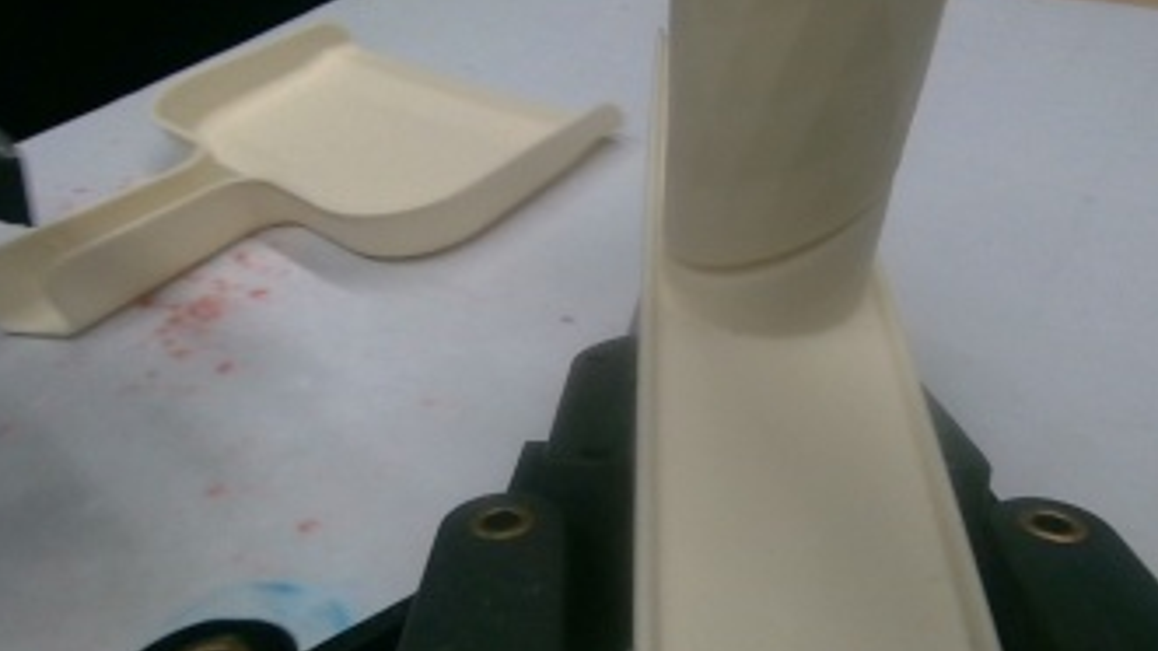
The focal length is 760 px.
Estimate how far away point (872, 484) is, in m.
0.078
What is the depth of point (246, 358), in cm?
21.4
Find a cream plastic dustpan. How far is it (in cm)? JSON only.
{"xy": [355, 145], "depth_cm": 29.0}
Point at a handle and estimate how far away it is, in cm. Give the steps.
Position in the image: (92, 260)
Opposite edges: (100, 205), (144, 292)
Size in the image = √((144 − 100)² + (292 − 205)²) = 97 px
Actual size ≈ 3.0 cm
Distance from the camera = focal length × actual size / size in the image = 760 × 3.0 / 97 = 23.5 cm
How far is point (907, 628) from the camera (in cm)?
6.7
